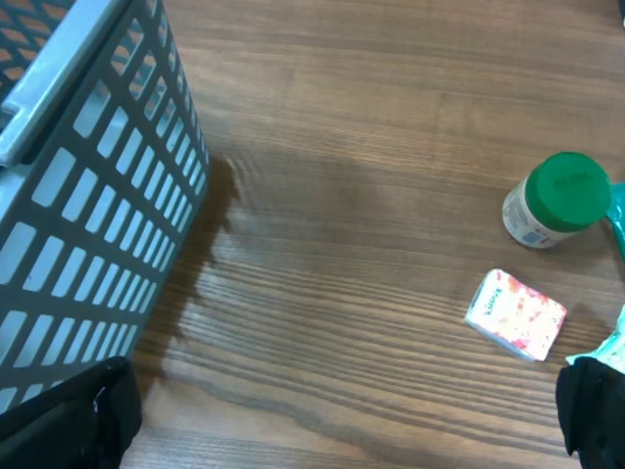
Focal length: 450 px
(1) Sliding the jar near (555, 202) straight sideways out of the frame, which way is the longer trip, left or right?
[a] right [b] left
Solution: b
(2) Would a person facing the camera need to reach to their right to get the jar near (555, 202)?
[a] no [b] yes
Solution: a
